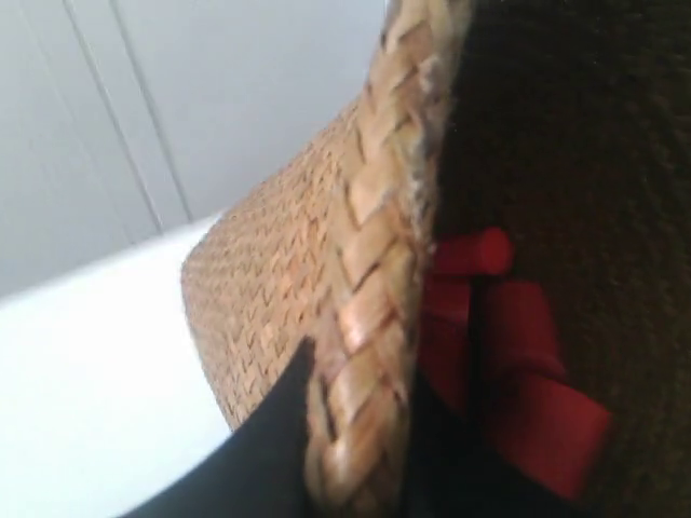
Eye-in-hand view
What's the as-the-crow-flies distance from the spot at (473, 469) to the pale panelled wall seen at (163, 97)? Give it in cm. I get 57.8 centimeters.
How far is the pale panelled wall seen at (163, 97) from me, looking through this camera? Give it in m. Depth: 0.577 meters.
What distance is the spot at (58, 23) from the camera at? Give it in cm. That's 50.7 centimeters.
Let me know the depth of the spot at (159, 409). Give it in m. It's roughly 0.477 meters from the lens.
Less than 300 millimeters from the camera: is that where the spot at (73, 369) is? no
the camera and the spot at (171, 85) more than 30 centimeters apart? yes
